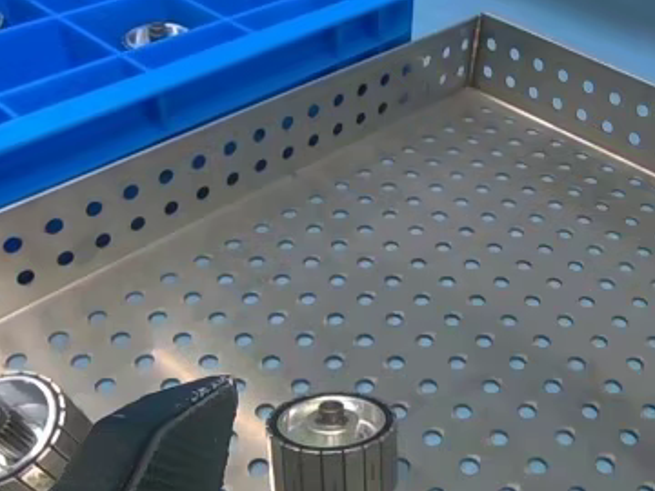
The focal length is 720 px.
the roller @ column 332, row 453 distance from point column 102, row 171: 14.8 centimetres
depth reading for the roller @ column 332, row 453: 18.6 centimetres
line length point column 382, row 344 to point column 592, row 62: 19.1 centimetres
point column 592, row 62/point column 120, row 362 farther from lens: Point column 592, row 62
